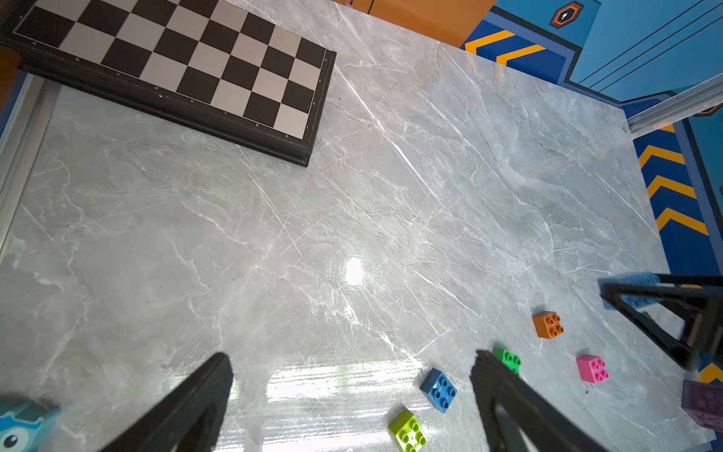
- How far is the orange brick at (x=548, y=327) from where the fingertips are?
- About 444 mm straight-line.
- how far should the hand go to the side and up or down to be in front of the green brick at (x=408, y=432)
- 63 mm right and 249 mm down in the tool frame.
- How far is the light-blue lego brick at (x=438, y=390) from my fingertips?
- Close to 285 mm.
